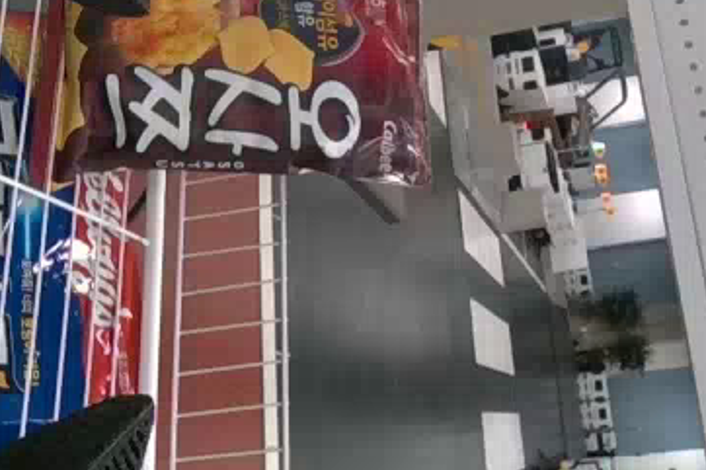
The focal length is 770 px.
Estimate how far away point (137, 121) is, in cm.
45.5
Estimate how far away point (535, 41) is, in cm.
775.3
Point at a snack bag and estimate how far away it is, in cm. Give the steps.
Pixel: (240, 78)
Edge pixels: (63, 82), (422, 82)
Apparent size = 422 - 63 = 359 px
Real size ~ 22.8 cm
Depth = focal length * real size / apparent size = 770 * 22.8 / 359 = 48.9 cm
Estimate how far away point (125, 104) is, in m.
0.452
